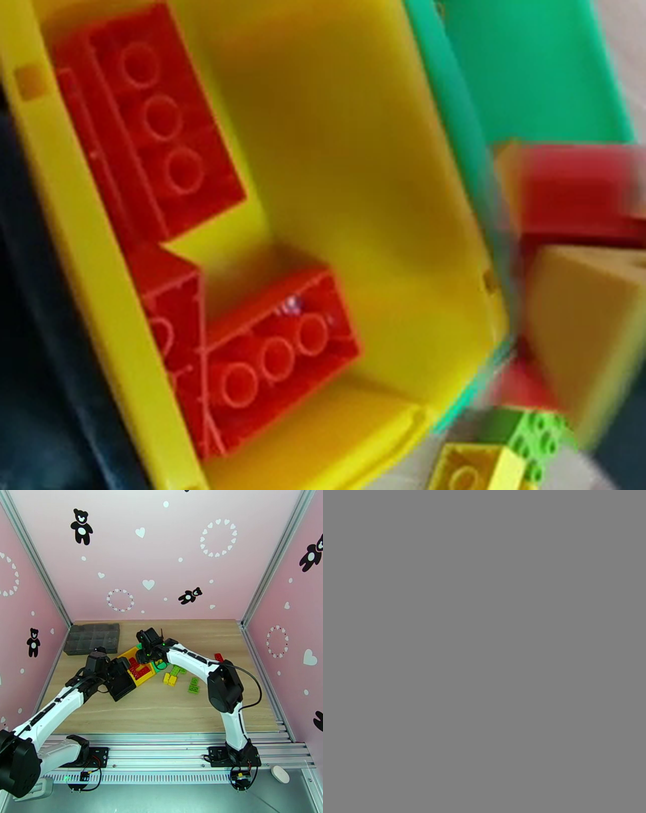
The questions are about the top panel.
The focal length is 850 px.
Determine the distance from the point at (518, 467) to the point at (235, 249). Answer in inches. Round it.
That's roughly 6 inches.
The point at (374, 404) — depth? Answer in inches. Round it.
The depth is 11 inches.
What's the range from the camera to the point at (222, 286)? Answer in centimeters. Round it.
Roughly 27 centimeters from the viewpoint.
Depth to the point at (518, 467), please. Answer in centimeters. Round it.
Its depth is about 33 centimeters.
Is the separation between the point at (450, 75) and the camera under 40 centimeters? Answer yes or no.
yes
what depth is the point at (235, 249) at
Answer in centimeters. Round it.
Looks like 27 centimeters.
